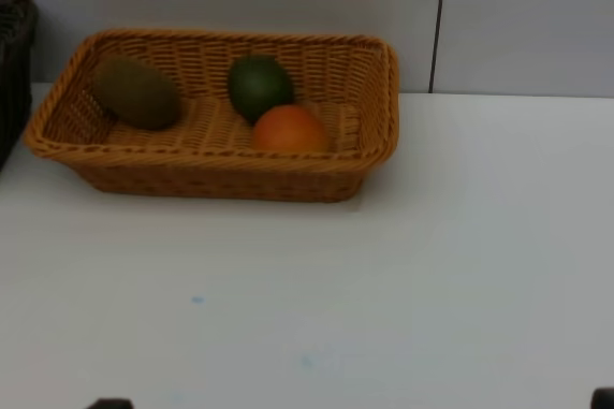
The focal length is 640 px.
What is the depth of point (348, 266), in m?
0.507
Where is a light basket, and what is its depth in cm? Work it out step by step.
Pixel: (66, 139)
Opposite edges: (36, 109), (398, 121)
Span in the image = sqrt((398 - 36)**2 + (121 - 109)**2) = 362 px
Real span ~ 29.7 cm
Distance = focal length * real span / span in the image = 640 * 29.7 / 362 = 52.5 cm
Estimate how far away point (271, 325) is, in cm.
46.8
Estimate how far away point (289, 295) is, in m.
0.487
